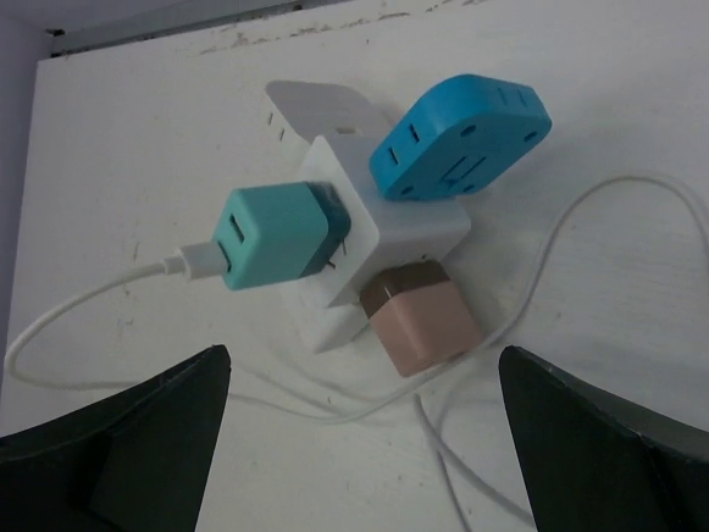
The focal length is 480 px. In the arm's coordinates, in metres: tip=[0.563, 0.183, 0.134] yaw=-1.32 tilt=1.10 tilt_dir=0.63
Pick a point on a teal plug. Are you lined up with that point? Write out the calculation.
Teal plug: pixel (278, 232)
Where the gripper would land if it went straight down: (470, 355)
Error right in the image ~ -0.038 m
Error up in the image ~ 0.046 m
Image right, in the arm's axes = (cos(yaw), sin(yaw)) = (cos(-1.32), sin(-1.32)) = (0.248, -0.969)
Image up, in the arm's axes = (-sin(yaw), cos(yaw)) = (0.969, 0.248)
Move = error right * image right + error up * image up = -0.038 * (0.248, -0.969) + 0.046 * (0.969, 0.248) = (0.035, 0.048) m
Target = tip + move = (0.563, 0.183) + (0.035, 0.048) = (0.598, 0.231) m
Distance to move = sqrt(0.035**2 + 0.048**2) = 0.059 m
Lined up (within 0.02 m)? 0.059 >= 0.02, so no
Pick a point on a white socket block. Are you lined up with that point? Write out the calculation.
White socket block: pixel (392, 232)
Where the gripper would land if it went straight down: (470, 355)
Error right in the image ~ -0.013 m
Error up in the image ~ 0.049 m
Image right, in the arm's axes = (cos(yaw), sin(yaw)) = (cos(-1.32), sin(-1.32)) = (0.248, -0.969)
Image up, in the arm's axes = (-sin(yaw), cos(yaw)) = (0.969, 0.248)
Move = error right * image right + error up * image up = -0.013 * (0.248, -0.969) + 0.049 * (0.969, 0.248) = (0.044, 0.025) m
Target = tip + move = (0.563, 0.183) + (0.044, 0.025) = (0.607, 0.208) m
Distance to move = sqrt(0.044**2 + 0.025**2) = 0.051 m
Lined up (within 0.02 m)? 0.051 >= 0.02, so no
